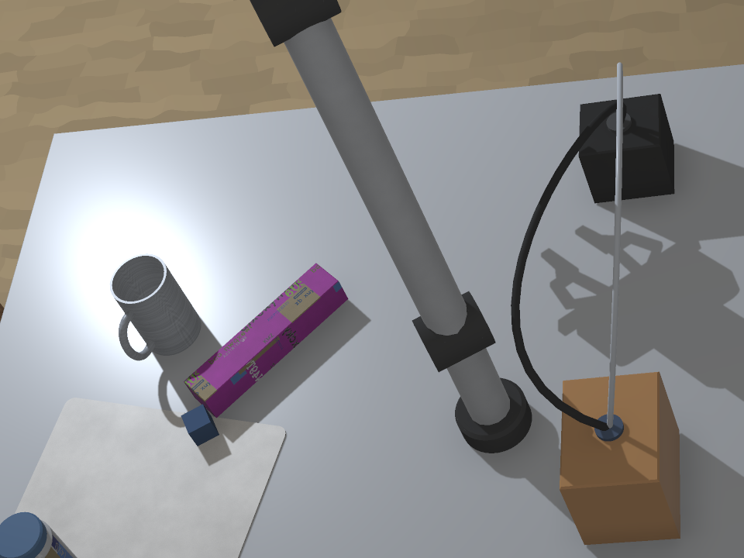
What depth does the camera see the point at (154, 134) at? [meters] -> about 2.51 meters
Measure the box at pixel (266, 339) to the cube at pixel (200, 425), straight line. [meters] -> about 0.12 meters
How far does the camera sit from the box at pixel (266, 339)? [meters] -> about 2.21 meters
Find which of the point at (416, 487) and the point at (326, 89) lies farther from the camera. -> the point at (416, 487)
